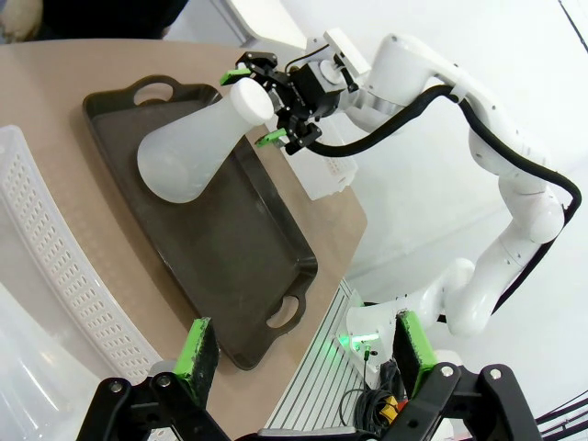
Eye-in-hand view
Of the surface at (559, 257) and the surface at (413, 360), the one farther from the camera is the surface at (559, 257).
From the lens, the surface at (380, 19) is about 1.174m away.
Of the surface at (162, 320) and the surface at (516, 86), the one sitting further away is the surface at (516, 86).
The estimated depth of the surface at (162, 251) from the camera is 0.371m.
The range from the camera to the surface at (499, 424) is 0.071m.
